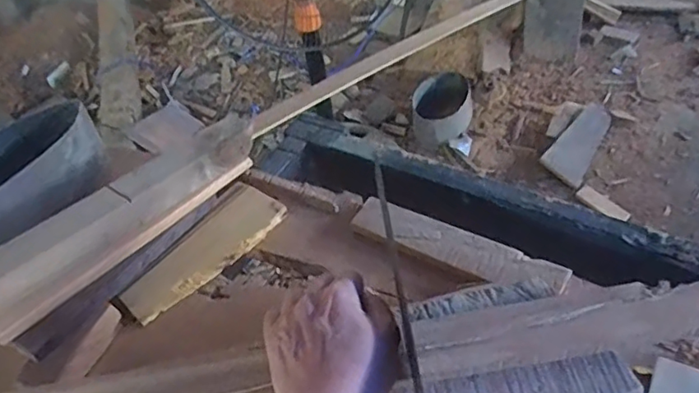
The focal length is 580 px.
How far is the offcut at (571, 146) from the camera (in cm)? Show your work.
Opposite edges: (606, 110), (555, 175)
True size ≈ 22.2 cm
Apparent size = √((606 − 555)² + (175 − 110)²) = 83 px
Depth = focal length × true size / apparent size = 580 × 22.2 / 83 = 155.1 cm
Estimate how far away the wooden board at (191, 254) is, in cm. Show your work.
Opposite edges: (135, 320), (267, 194)
True size ≈ 19.6 cm
Apparent size = √((267 − 135)² + (320 − 194)²) = 182 px
Depth = focal length × true size / apparent size = 580 × 19.6 / 182 = 62.5 cm
